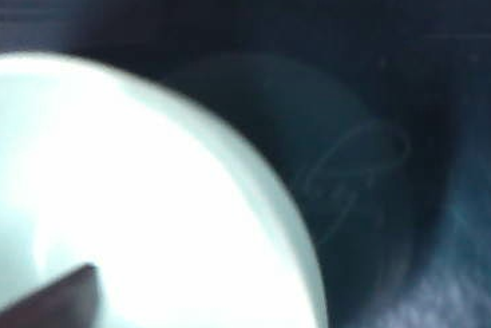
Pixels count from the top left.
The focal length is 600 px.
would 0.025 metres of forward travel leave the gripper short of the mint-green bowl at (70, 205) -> yes
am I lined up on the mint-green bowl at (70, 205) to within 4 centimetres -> no
